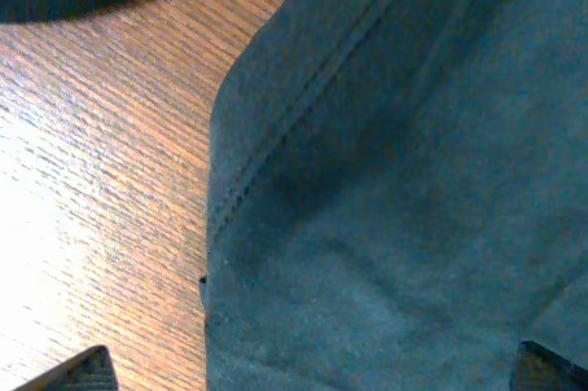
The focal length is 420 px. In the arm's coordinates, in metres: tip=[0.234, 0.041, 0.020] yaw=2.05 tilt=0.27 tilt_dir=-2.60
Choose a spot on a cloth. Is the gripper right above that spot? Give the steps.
Cloth: pixel (469, 145)
Going straight down, the gripper lands at: (316, 311)
Gap right in the image ≈ 0.041 m
Gap up in the image ≈ 0.049 m
Image right, in the arm's axes = (cos(yaw), sin(yaw)) = (cos(2.05), sin(2.05)) = (-0.461, 0.887)
Image up, in the arm's axes = (-sin(yaw), cos(yaw)) = (-0.887, -0.461)
Move = gap right * image right + gap up * image up = 0.041 * (-0.461, 0.887) + 0.049 * (-0.887, -0.461) = (-0.062, 0.014) m
Target = tip + move = (0.234, 0.041) + (-0.062, 0.014) = (0.172, 0.055) m
Length of the move = sqrt((-0.062)^2 + 0.014^2) = 0.064 m
Lined up (within 0.02 m)? 0.064 >= 0.02, so no
